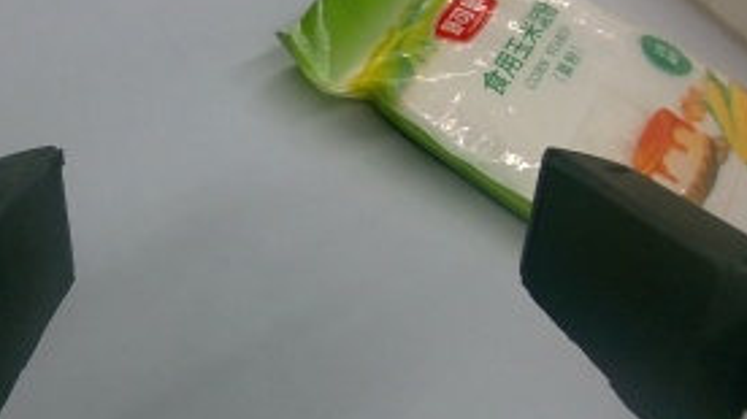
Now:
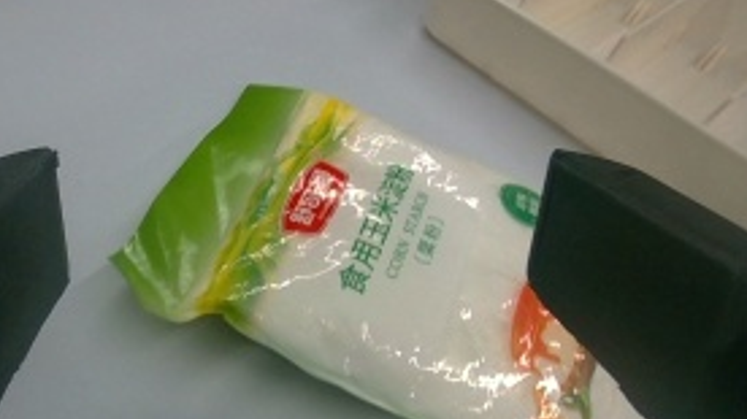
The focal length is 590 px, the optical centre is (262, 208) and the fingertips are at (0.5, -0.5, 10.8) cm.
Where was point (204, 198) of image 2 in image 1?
[361, 3]
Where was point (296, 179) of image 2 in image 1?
out of view
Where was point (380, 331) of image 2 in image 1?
[515, 127]
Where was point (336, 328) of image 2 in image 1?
[476, 118]
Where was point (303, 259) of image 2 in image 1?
[451, 61]
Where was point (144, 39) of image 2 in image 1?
out of view
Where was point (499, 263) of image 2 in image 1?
[631, 94]
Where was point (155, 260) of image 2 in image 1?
[315, 45]
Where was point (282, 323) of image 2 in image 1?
[428, 107]
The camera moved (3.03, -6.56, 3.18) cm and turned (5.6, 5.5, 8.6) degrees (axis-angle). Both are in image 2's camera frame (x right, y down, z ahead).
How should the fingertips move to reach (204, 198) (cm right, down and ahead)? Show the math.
Match in image 1: (361, 3)
Lens distortion: small
Corrected for the turn = (361, 3) rotated by (-5.6, -5.5, -8.6) degrees = (275, 59)
Parallax in y = 59 - 198 = -139 px
Pixels from centre = 59 - 208 = -149 px
Depth = (focal length * move down - pixels from centre * move ahead) / parallax = (590 * (-6.56) - (-149) * 3.18) / (-139) = (-3870.4 - (-473.82)) / (-139) = -3396.58 / (-139) = 24.4 cm
Right of the camera = (x - centre x) * depth / focal length = (204 - 262) * 24.4 / 590 = -2.4 cm
Down from the camera = (y - centre y) * depth / focal length = (198 - 208) * 24.4 / 590 = -0.4 cm
Offset = (right, down, depth) - fingertips = (-2.4, -0.4, 24.4) - (0.5, -0.5, 10.8) = (-2.9, 0.1, 13.6) cm
Would the fingertips close on that exact spot? no
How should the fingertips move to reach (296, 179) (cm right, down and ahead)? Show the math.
Match in image 1: out of view, so can't triangulate
Estimated depth: about 24.7 cm
Right of the camera = (x - centre x) * depth / focal length = (296 - 262) * 24.7 / 590 = 1.4 cm
Down from the camera = (y - centre y) * depth / focal length = (179 - 208) * 24.7 / 590 = -1.2 cm
Offset = (right, down, depth) - fingertips = (1.4, -1.2, 24.7) - (0.5, -0.5, 10.8) = (0.9, -0.7, 13.9) cm
Would the fingertips close on that exact spot? no
